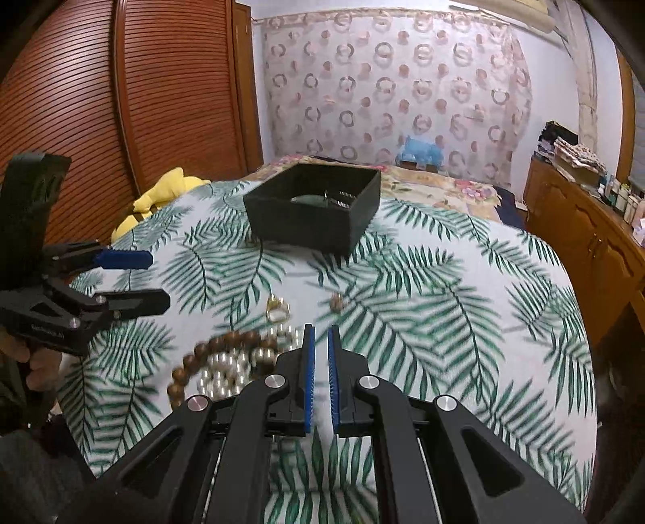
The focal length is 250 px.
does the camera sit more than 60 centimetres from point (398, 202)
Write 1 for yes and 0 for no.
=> 0
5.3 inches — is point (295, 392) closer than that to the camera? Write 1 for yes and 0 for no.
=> 1
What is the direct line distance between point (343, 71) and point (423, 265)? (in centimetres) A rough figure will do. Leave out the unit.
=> 212
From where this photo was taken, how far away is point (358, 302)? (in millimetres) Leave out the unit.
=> 209
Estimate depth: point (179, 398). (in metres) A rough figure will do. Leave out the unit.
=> 0.14
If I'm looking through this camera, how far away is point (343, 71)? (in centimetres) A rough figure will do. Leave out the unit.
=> 156
